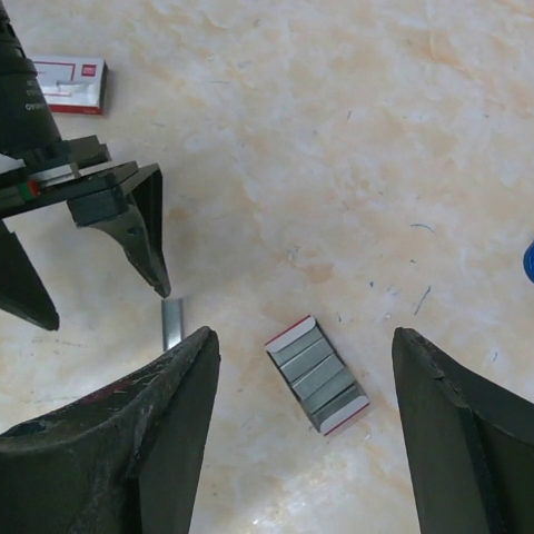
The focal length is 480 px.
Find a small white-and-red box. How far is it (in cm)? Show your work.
Location: (72, 77)
Edge pixels: (65, 113), (68, 56)
Size in the image = √((68 − 65)² + (113 − 56)²) = 57 px
Actual size ≈ 4.3 cm
Distance = focal length × actual size / size in the image = 480 × 4.3 / 57 = 36.2 cm
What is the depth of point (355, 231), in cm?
35.6
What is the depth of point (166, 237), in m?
0.34
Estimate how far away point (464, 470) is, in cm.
8.0
